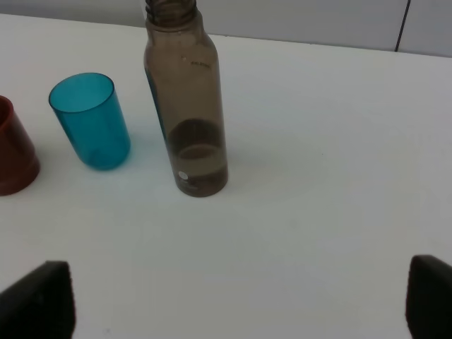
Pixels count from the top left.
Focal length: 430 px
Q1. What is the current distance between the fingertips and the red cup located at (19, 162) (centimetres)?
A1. 40.5 cm.

